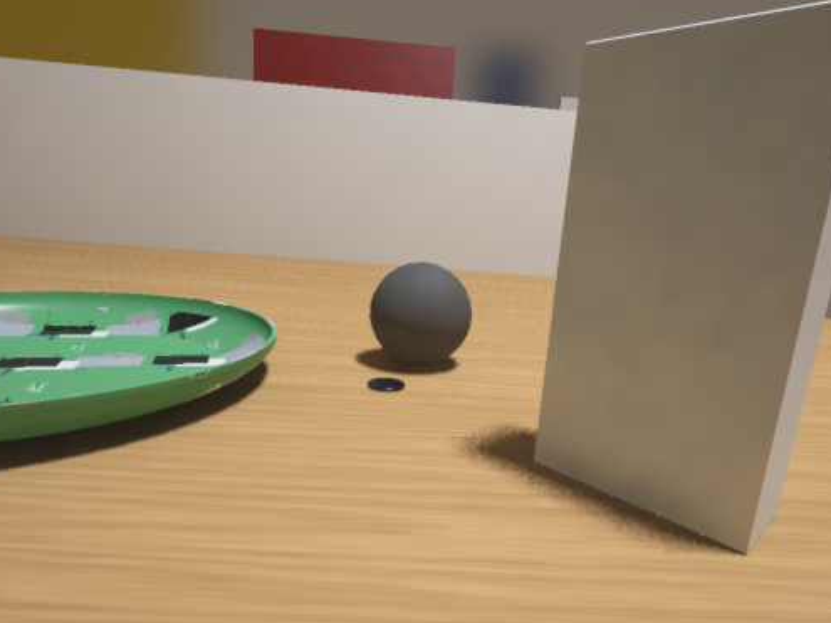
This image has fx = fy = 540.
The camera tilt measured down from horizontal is 10 degrees.
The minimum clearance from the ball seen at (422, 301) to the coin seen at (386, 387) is 23 mm.
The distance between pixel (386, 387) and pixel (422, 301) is 57 mm.
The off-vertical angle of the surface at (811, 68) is 0 degrees.
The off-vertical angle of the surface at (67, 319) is 62 degrees.
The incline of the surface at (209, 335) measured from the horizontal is 26 degrees.
